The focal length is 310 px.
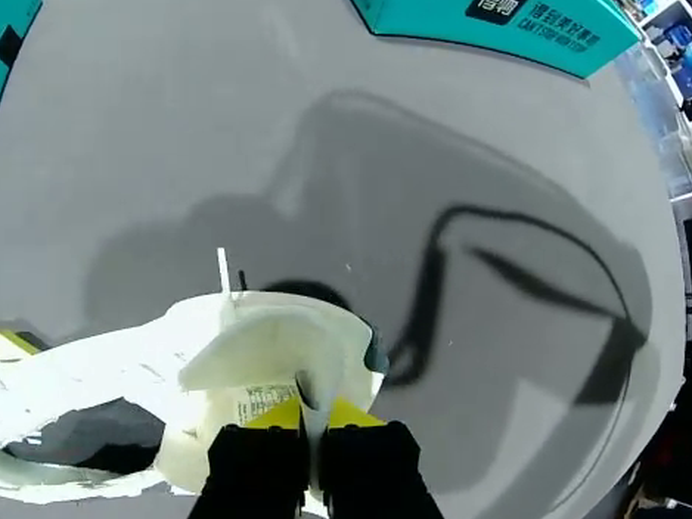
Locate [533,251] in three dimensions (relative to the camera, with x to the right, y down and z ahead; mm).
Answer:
(159, -10, 231)

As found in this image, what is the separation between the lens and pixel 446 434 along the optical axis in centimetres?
19.3

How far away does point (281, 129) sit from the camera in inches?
7.79

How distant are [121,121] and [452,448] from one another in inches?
13.80

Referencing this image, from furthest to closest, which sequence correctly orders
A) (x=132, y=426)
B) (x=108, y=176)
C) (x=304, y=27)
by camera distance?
1. (x=304, y=27)
2. (x=108, y=176)
3. (x=132, y=426)

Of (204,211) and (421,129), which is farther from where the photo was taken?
(421,129)

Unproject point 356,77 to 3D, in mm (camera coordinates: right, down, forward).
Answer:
(12, -144, 217)

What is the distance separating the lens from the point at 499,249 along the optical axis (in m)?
0.222

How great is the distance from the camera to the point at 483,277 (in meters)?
0.215

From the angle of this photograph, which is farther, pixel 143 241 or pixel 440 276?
pixel 440 276

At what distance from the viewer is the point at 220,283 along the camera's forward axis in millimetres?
176

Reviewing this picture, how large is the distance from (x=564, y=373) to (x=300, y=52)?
361mm

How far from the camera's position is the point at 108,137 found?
0.558 feet

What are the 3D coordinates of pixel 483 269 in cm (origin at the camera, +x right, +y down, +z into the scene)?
(10.2, 0.6, 21.6)

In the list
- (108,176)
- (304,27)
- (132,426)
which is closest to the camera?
(132,426)

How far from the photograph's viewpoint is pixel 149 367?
136mm

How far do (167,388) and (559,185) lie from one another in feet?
1.184

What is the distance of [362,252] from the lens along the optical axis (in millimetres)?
197

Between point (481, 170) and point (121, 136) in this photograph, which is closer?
point (121, 136)

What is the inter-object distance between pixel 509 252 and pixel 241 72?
9.76 inches

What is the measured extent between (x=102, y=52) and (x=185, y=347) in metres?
0.285

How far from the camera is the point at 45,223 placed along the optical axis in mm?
150

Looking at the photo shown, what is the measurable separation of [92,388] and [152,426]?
48mm
